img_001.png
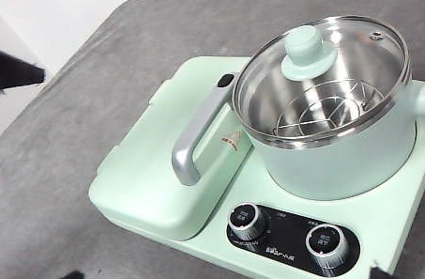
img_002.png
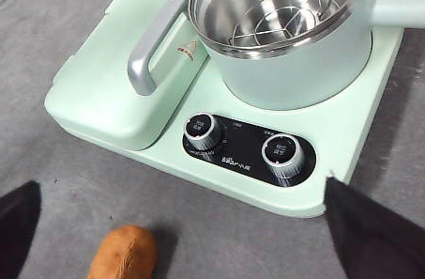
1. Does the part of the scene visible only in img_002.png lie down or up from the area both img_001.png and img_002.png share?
Down
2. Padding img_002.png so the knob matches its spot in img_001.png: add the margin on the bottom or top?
Top
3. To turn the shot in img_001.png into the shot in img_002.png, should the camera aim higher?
No
